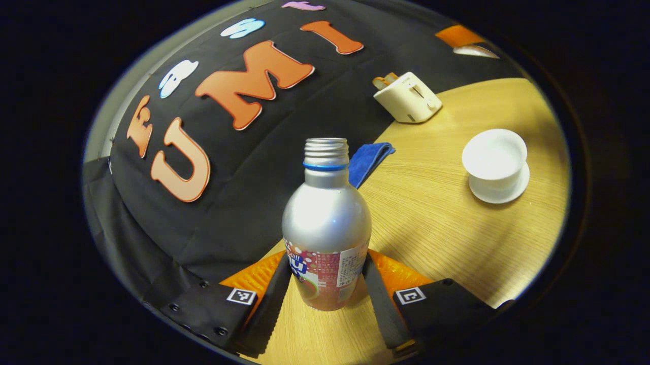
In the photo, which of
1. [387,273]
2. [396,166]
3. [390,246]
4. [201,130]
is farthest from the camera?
[201,130]

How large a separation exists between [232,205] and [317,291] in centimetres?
46.3

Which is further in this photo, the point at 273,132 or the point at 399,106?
the point at 273,132

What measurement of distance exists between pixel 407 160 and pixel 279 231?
0.468 meters

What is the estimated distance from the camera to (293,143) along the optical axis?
0.454 meters

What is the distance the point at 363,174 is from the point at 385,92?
0.255 meters

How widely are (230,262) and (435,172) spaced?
72.0cm

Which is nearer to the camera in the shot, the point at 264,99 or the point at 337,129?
the point at 264,99

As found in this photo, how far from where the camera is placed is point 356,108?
0.472 m

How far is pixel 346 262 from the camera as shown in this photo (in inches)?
3.64

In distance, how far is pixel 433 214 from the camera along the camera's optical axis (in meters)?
0.163

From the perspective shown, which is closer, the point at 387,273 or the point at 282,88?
the point at 387,273

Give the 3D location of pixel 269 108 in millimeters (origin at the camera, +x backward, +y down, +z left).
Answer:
(-401, -254, 160)

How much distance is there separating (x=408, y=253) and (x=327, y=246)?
122 millimetres

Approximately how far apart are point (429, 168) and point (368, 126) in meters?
0.340

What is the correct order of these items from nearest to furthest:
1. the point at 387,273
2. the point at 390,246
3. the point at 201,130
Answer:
the point at 387,273
the point at 390,246
the point at 201,130

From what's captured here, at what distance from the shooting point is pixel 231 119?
0.387 m

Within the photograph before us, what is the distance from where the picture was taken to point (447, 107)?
288 mm

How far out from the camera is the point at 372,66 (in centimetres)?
39.2

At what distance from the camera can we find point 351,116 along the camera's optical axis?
475mm

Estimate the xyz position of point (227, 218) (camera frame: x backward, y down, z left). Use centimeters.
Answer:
(-46.6, 12.8, 32.6)

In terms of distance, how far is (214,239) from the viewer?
1.524 feet

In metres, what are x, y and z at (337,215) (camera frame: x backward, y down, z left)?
(-0.088, 0.019, -0.007)
